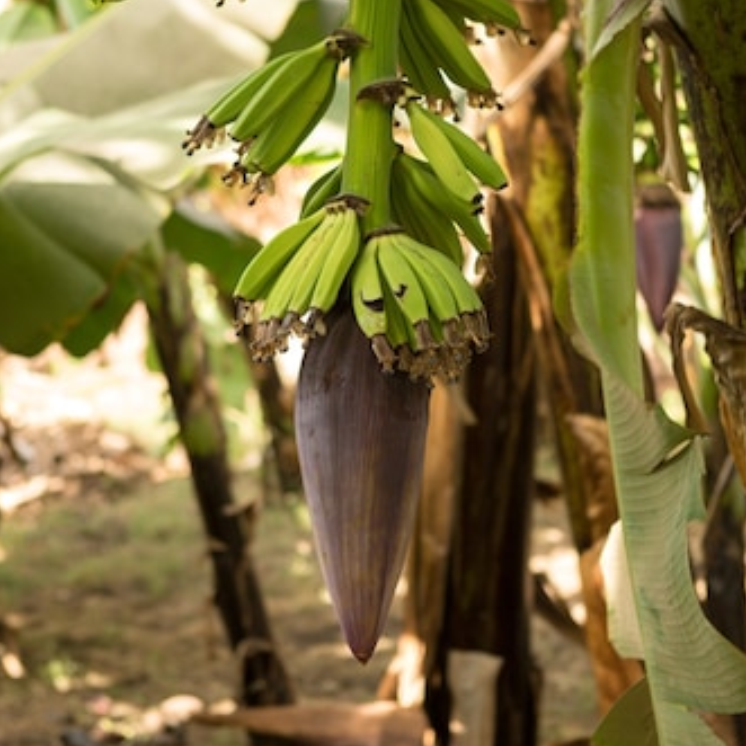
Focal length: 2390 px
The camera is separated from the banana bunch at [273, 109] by 1.67 m.
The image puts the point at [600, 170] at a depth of 2.08 m.
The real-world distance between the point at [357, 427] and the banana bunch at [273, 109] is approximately 0.25 m.
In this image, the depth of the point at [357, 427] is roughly 1.56 m.
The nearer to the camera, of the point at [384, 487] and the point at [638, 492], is the point at [384, 487].
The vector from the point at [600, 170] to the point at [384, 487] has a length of 0.60 m.
